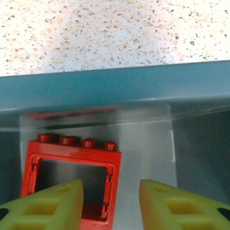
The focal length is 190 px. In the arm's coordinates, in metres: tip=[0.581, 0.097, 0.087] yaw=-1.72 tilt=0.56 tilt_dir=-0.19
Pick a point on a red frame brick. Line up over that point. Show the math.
Red frame brick: pixel (74, 160)
Where the gripper would land: (109, 175)
Error right in the picture ≈ -0.024 m
Error up in the picture ≈ 0.011 m
Picture right, in the arm's axes = (cos(yaw), sin(yaw)) = (cos(-1.72), sin(-1.72)) = (-0.149, -0.989)
Picture up, in the arm's axes = (-sin(yaw), cos(yaw)) = (0.989, -0.149)
Move = error right × picture right + error up × picture up = -0.024 × (-0.149, -0.989) + 0.011 × (0.989, -0.149) = (0.014, 0.022) m
Goal = tip + move = (0.581, 0.097) + (0.014, 0.022) = (0.595, 0.119) m
Length of the move = √(0.014² + 0.022²) = 0.026 m
Lined up to begin with (within 0.02 m)? 0.026 ≥ 0.02, so no
